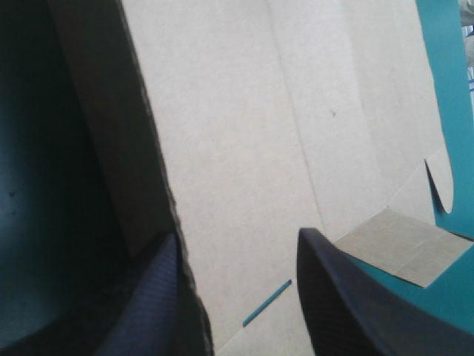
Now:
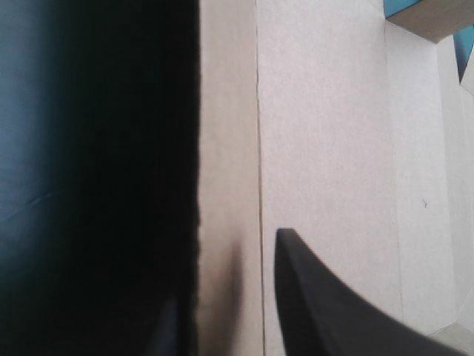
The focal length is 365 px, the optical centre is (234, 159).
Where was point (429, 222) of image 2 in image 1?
[341, 129]
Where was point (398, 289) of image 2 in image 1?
[311, 201]
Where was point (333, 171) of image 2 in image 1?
[207, 126]
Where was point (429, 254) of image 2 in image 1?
[347, 157]
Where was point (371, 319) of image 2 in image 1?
on the gripper
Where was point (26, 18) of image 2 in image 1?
out of view
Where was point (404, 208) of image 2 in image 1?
[306, 128]
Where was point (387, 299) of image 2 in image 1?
[299, 213]
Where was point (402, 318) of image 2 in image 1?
[320, 223]
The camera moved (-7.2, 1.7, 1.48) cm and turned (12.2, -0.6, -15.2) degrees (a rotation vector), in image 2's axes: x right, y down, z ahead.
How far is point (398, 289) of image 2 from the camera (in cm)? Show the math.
Match in image 1: (311, 201)
Lens distortion: small
With the camera's turn undone = (311, 201) rotated by (-12.2, 0.6, 15.2) degrees = (294, 303)
Disparity in x = 294 - 398 = -104 px
Pixels from centre = 294 - 234 = 60 px
Depth = (focal length * move right - pixels from centre * move ahead) / disparity = (365 * (-7.2) - 60 * 1.48) / (-104) = (-2628 - 88.8) / (-104) = -2716.8 / (-104) = 26.1 cm
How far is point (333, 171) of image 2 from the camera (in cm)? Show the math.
Match in image 1: (207, 126)
Lens distortion: small
With the camera's turn undone = (207, 126) rotated by (-12.2, 0.6, 15.2) degrees = (210, 198)
Disparity in x = 210 - 333 = -123 px
Pixels from centre = 210 - 234 = -24 px
Depth = (focal length * move right - pixels from centre * move ahead) / disparity = (365 * (-7.2) - (-24) * 1.48) / (-123) = (-2628 - (-35.52)) / (-123) = -2592.48 / (-123) = 21.1 cm
